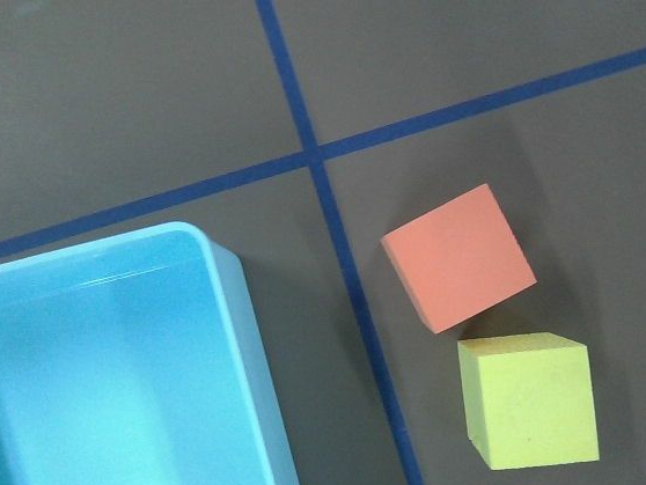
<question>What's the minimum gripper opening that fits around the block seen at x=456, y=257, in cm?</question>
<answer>Roughly 6.5 centimetres</answer>
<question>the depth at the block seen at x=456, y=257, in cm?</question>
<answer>Roughly 29.3 centimetres</answer>
